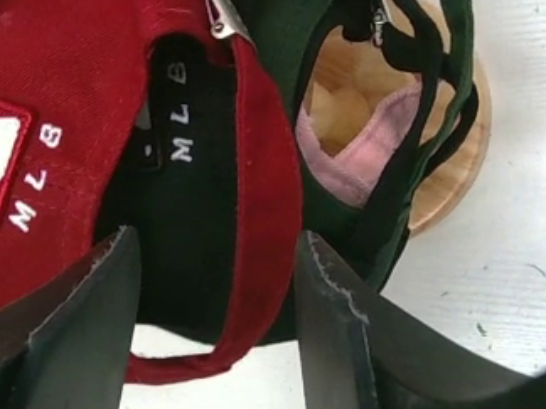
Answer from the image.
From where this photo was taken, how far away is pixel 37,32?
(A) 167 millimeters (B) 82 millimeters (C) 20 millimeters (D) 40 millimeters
A
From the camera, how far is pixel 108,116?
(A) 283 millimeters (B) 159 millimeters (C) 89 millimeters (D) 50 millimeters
B
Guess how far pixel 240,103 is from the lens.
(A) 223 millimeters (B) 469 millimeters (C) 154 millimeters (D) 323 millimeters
C
